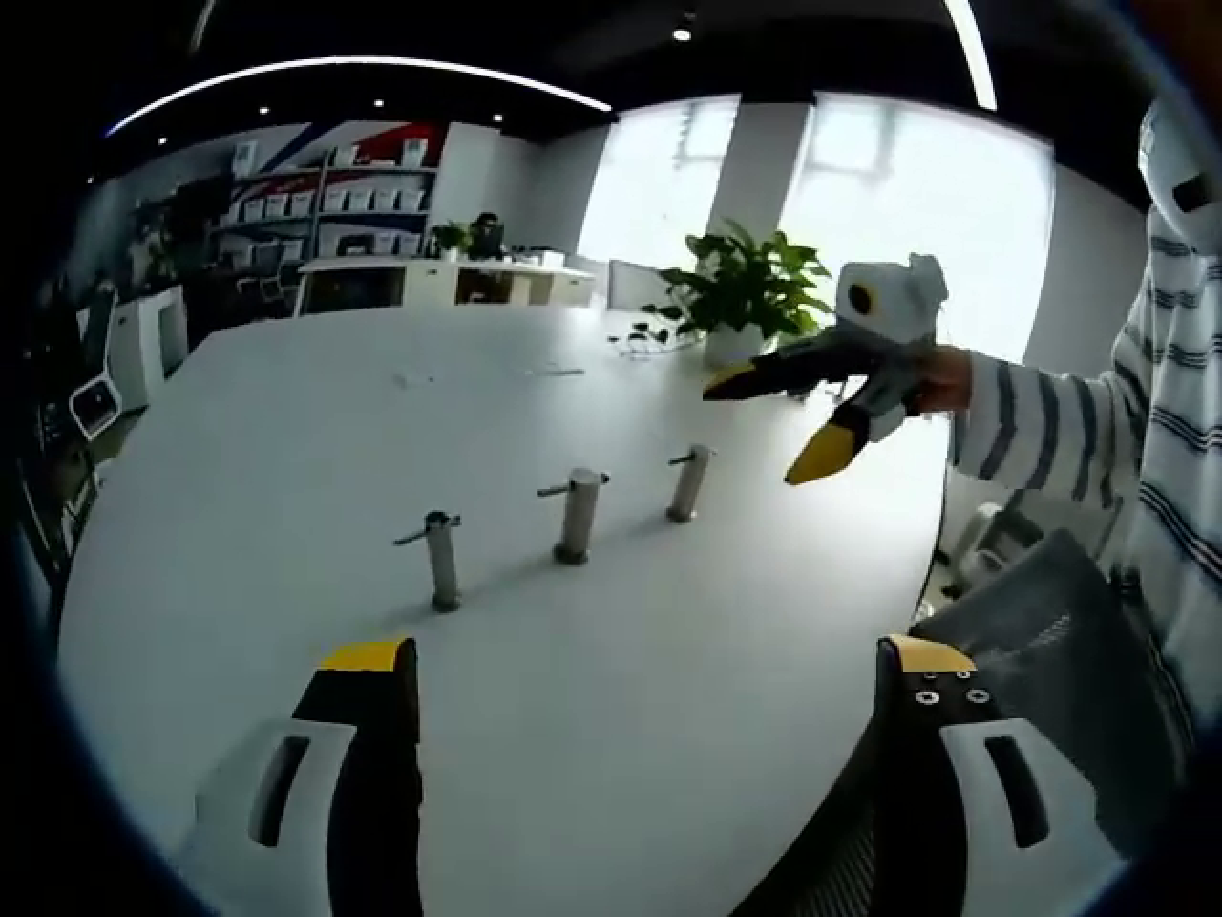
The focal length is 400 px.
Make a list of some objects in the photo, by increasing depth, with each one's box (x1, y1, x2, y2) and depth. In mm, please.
- green potted plant: [630, 222, 832, 369], 805 mm
- office chair: [607, 260, 670, 311], 1676 mm
- white desk: [294, 256, 596, 313], 2307 mm
- white cabinet: [403, 260, 458, 308], 2325 mm
- green potted plant: [433, 222, 472, 262], 2550 mm
- white cabinet: [546, 275, 594, 306], 3017 mm

